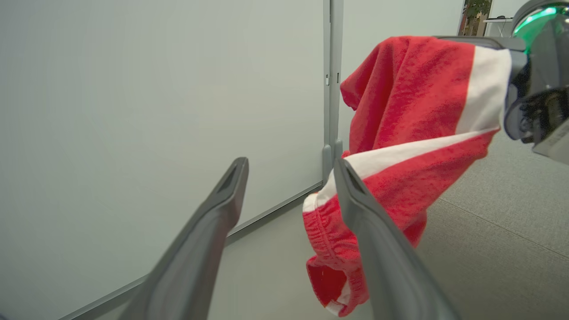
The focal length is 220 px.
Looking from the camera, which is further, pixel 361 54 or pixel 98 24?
pixel 361 54

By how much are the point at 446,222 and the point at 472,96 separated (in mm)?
355

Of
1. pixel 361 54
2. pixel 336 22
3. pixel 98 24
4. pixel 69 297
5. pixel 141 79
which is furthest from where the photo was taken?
pixel 361 54

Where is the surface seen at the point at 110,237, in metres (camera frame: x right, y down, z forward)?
(-0.415, 0.198, 0.489)

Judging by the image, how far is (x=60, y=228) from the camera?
420 mm

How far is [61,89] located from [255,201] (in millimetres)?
546

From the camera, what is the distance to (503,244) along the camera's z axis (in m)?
0.335

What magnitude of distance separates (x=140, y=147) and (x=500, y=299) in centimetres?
73.1

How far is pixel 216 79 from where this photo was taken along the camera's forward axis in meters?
0.508

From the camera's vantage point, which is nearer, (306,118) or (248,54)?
(248,54)

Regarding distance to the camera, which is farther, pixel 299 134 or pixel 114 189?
pixel 299 134

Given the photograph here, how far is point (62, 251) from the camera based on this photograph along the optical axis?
436 millimetres

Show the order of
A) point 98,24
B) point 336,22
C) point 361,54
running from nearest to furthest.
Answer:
point 98,24 < point 336,22 < point 361,54

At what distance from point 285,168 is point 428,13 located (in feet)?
3.047

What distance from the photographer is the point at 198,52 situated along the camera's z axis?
0.462 m

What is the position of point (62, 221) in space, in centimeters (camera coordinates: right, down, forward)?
(-46.3, 14.2, 41.8)

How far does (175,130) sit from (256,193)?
332 mm

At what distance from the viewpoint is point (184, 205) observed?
577 mm

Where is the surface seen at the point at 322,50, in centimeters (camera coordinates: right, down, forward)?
(11.1, -31.8, 67.1)

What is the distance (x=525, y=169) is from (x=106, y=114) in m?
0.823

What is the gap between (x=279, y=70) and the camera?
23.69 inches

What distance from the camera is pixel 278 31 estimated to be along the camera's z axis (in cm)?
55.6

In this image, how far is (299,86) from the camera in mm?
666
